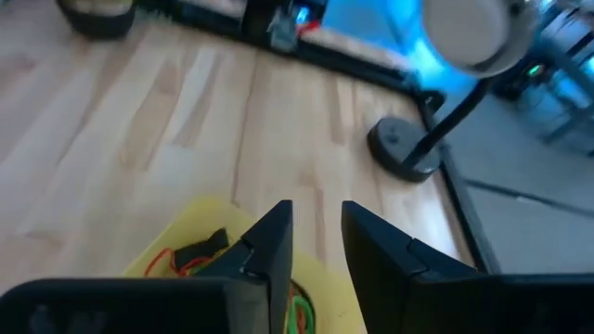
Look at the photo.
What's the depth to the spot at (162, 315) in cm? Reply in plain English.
That's 3.5cm.
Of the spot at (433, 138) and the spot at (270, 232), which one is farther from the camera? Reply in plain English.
That would be the spot at (433, 138).
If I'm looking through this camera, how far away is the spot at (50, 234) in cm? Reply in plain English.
It's roughly 27.7cm from the lens.
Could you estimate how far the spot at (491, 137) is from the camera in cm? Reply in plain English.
Close to 251.1cm.
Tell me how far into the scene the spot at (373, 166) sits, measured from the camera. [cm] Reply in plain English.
I'd say 48.5cm.
